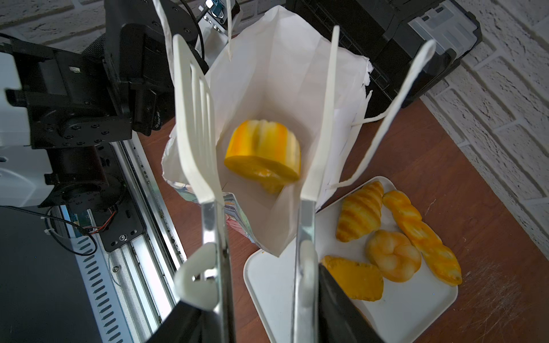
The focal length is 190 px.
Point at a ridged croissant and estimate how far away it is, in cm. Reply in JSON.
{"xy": [359, 220], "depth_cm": 37.5}
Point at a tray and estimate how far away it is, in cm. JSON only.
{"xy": [416, 300], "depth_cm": 38.6}
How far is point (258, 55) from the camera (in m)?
0.22
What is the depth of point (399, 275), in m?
0.36
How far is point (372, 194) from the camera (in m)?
0.40
